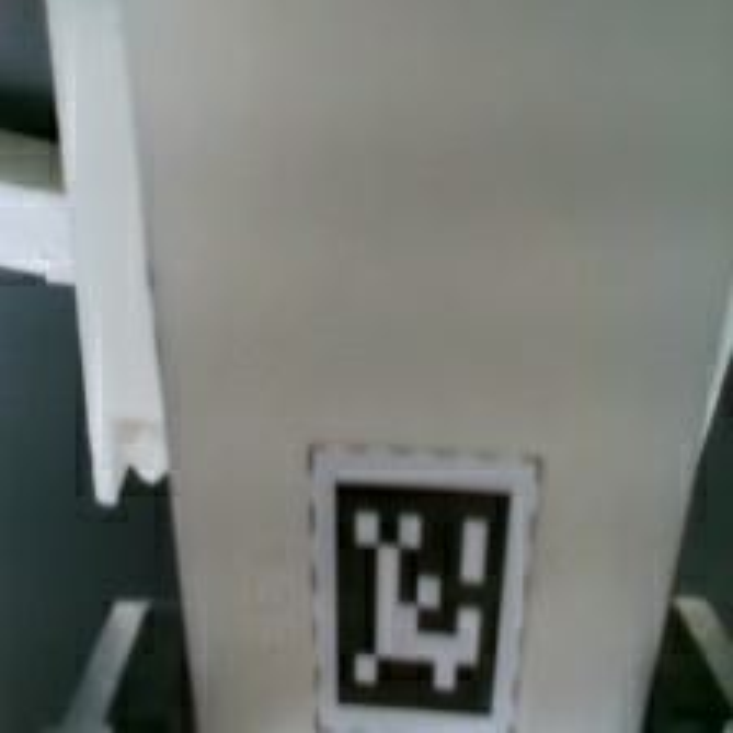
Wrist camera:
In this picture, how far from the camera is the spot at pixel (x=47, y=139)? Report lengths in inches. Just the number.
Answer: 8.7
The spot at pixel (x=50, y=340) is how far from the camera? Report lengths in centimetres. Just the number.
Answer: 25.0
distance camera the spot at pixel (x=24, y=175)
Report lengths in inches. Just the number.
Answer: 8.1
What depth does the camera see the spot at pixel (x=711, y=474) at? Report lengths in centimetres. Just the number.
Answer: 27.2
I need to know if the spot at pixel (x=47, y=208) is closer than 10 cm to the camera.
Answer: No.
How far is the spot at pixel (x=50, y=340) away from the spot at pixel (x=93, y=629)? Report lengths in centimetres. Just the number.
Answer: 10.8
